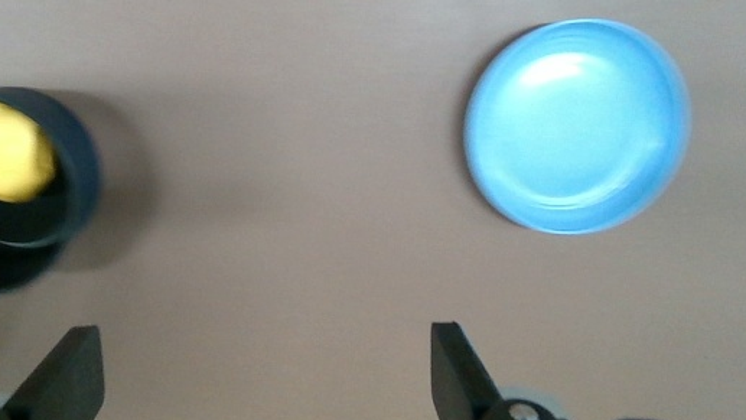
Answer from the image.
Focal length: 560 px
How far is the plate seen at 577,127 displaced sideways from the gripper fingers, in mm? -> Estimate: 268 mm right.
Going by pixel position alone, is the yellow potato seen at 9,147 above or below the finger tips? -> The yellow potato seen at 9,147 appears above the finger tips in the photo.
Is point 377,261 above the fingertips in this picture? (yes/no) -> Yes.
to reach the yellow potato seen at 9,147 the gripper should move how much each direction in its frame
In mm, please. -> That's 234 mm left, 9 mm up and 308 mm forward.
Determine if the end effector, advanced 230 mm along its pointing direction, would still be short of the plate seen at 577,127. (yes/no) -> Yes.
